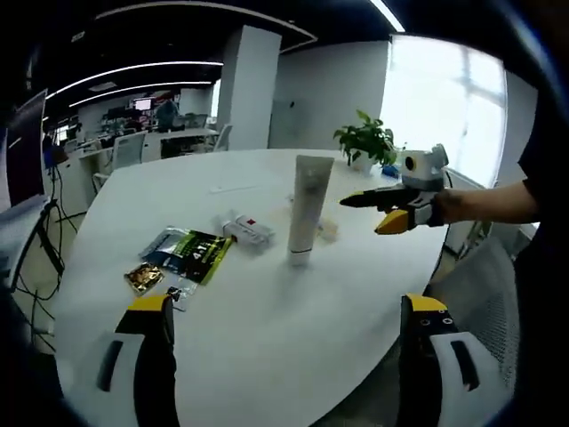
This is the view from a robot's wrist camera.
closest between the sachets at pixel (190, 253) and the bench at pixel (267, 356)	the bench
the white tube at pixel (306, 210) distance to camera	27 cm
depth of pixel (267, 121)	294 cm
